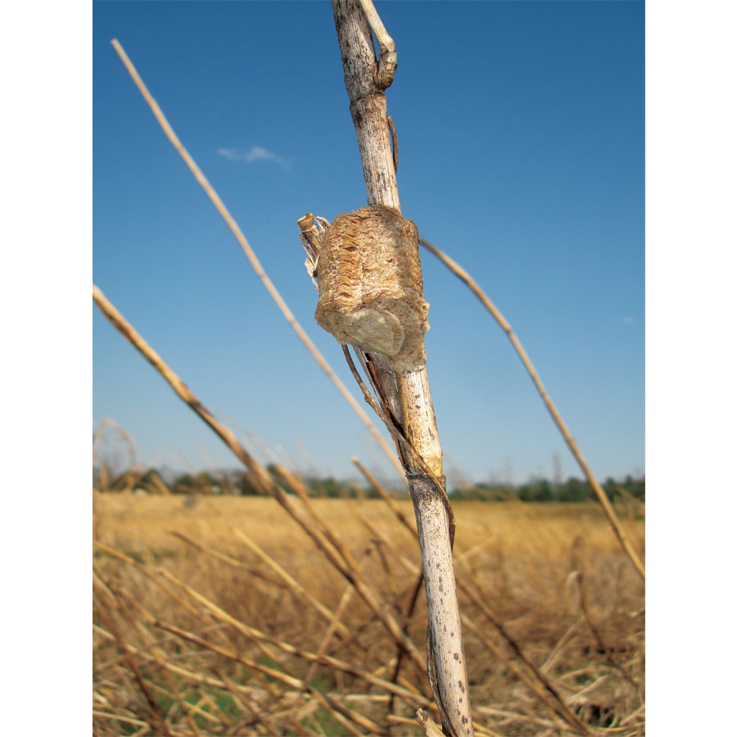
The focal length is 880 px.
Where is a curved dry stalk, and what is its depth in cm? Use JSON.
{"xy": [413, 378], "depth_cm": 18.4}
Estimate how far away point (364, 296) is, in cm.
17.6
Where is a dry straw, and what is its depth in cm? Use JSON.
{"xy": [251, 255], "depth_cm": 30.0}
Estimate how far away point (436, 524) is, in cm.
18.3
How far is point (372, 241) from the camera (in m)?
0.178
